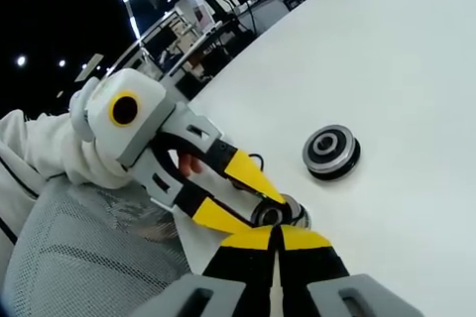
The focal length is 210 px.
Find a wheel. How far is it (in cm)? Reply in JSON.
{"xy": [330, 152], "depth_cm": 14.2}
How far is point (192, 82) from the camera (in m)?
3.546
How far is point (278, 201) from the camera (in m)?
0.134
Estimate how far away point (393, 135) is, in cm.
14.1
